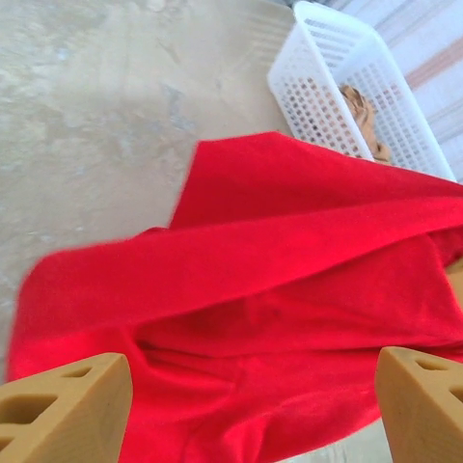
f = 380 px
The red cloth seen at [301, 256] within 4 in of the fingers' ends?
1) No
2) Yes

2

